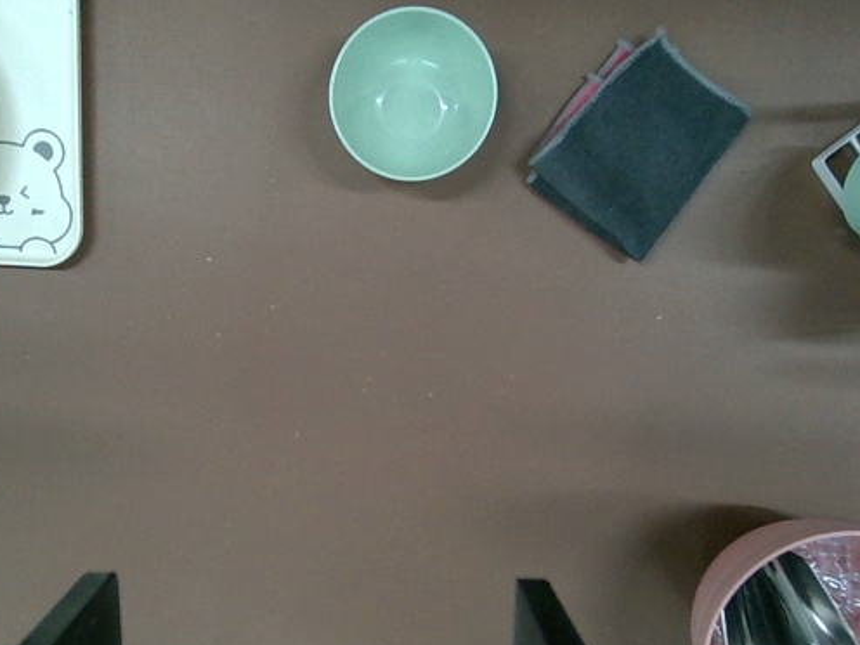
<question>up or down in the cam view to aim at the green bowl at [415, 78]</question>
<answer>Up</answer>
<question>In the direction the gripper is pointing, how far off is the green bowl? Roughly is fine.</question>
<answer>38 centimetres</answer>
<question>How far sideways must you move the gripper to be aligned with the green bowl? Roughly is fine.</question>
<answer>Right: 5 centimetres</answer>
